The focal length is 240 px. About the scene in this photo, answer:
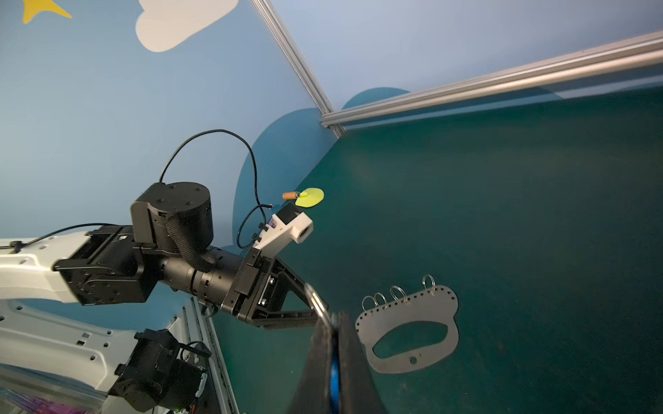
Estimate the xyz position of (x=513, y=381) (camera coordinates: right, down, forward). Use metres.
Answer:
(0.177, 0.159, 0.242)

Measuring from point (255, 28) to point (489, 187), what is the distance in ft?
2.541

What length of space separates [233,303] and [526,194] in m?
0.413

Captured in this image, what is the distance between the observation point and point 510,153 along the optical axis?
40.8 centimetres

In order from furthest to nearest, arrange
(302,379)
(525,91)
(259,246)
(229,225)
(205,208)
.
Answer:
(229,225)
(525,91)
(259,246)
(205,208)
(302,379)

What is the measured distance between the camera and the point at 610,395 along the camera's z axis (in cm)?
20.6

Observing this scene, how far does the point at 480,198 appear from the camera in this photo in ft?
1.271

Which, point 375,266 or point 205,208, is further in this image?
point 375,266

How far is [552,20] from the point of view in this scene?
354 mm

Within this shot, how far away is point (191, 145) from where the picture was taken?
66.5 centimetres

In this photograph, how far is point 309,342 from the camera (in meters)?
0.403

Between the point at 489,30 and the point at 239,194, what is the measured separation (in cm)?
73.3

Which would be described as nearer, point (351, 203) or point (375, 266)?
point (375, 266)

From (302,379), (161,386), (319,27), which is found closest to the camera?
(302,379)

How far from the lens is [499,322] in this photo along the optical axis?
276 millimetres

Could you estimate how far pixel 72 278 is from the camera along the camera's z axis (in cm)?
24.8

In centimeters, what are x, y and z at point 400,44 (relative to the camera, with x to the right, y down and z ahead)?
(16.5, -36.6, 53.9)

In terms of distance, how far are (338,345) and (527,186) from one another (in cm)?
40.7

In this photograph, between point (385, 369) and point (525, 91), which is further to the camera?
point (525, 91)

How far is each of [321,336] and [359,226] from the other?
440 millimetres

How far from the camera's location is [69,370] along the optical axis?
333mm

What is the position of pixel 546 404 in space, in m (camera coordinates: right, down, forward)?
(0.191, 0.164, 0.223)

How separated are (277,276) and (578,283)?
0.322 metres
